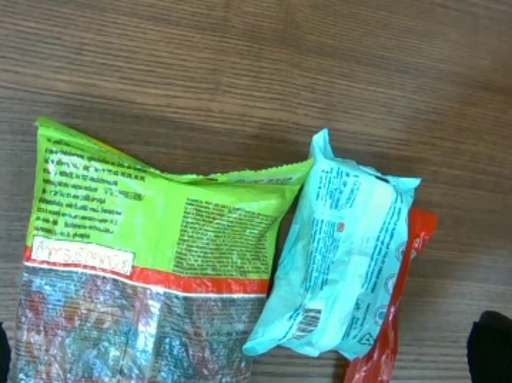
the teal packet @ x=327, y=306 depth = 24.8 centimetres
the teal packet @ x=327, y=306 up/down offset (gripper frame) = 10.0 centimetres down
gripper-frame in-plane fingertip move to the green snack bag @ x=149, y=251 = 4.5 centimetres left, 6.3 centimetres down
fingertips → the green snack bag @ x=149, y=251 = 14.2 centimetres
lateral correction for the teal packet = 4.6 centimetres right
